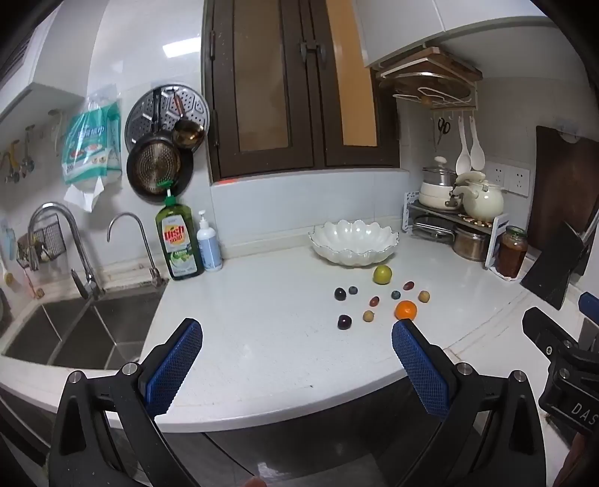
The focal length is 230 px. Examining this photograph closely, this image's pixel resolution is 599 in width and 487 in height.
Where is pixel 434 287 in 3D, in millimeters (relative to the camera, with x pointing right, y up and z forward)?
(350, -85, 511)

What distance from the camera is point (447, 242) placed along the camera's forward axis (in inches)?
29.81

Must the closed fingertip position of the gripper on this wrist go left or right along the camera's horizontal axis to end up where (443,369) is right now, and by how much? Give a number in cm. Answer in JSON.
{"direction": "right", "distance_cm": 5.3}

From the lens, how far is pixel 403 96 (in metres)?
0.576

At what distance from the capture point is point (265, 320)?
46.6 cm

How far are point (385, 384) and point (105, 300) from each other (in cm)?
85.4

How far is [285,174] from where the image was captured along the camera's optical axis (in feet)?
2.455

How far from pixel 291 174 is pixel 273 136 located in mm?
160

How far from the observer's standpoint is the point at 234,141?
0.701 m

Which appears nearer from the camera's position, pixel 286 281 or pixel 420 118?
pixel 286 281

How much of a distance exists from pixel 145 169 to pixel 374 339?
2.462 feet

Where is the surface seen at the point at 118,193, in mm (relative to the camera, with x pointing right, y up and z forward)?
(-596, 204, 580)

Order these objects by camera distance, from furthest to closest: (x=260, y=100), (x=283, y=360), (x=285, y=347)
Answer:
(x=260, y=100)
(x=285, y=347)
(x=283, y=360)

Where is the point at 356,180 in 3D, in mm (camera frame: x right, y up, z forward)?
(221, 275, 802)

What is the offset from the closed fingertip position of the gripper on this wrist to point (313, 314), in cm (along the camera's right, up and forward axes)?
(3.4, -9.1, 34.5)

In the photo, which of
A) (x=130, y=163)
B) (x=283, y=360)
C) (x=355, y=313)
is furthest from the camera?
(x=130, y=163)

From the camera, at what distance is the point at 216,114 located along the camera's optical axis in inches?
25.30

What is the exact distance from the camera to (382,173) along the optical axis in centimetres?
81.8

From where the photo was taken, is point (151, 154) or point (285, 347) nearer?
point (285, 347)

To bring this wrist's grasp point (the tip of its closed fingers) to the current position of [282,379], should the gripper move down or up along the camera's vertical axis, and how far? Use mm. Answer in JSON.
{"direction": "down", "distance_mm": 163}

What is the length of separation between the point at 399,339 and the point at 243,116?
2.694ft

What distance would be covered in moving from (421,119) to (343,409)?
105.0 centimetres

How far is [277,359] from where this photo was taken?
36.8cm

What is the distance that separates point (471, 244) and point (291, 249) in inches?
24.57

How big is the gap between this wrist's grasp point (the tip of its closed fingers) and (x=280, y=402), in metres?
0.240

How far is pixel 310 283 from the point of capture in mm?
590

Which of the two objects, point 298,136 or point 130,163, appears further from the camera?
point 298,136
